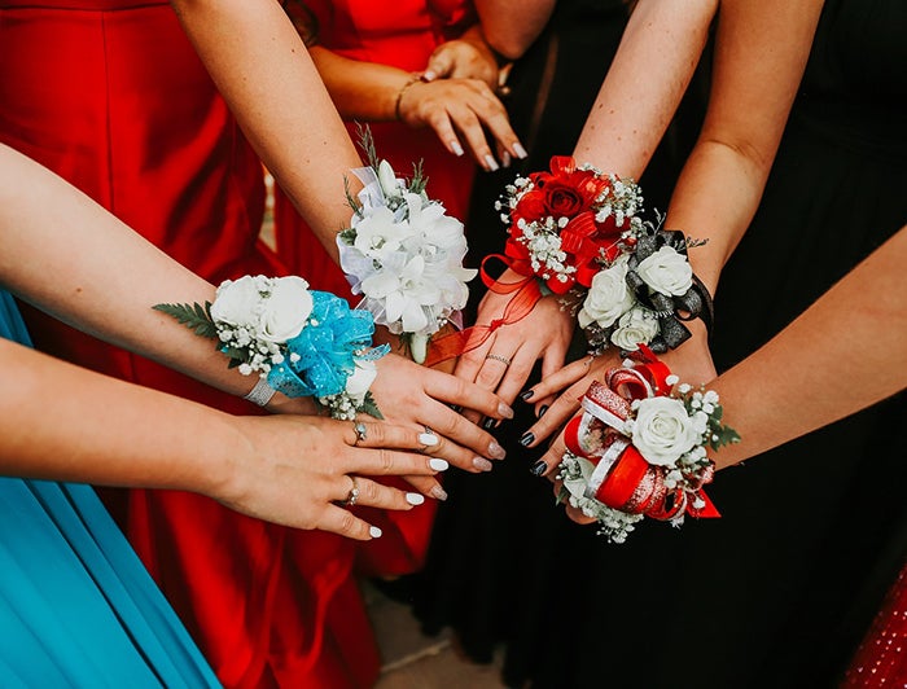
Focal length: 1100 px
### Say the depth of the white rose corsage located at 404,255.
About 820 millimetres.

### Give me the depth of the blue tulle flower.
About 790 millimetres.

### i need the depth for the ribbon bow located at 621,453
About 765 millimetres.

